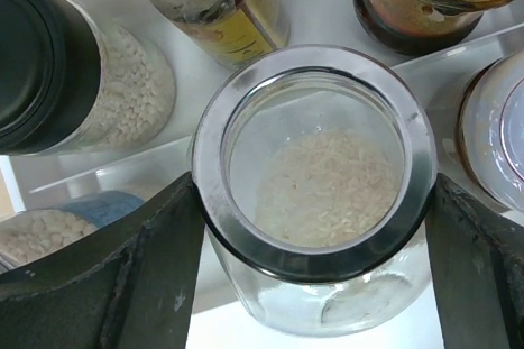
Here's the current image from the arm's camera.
is the silver-rimmed jar at (x=315, y=152) thinner than 20 centimeters across
Answer: Yep.
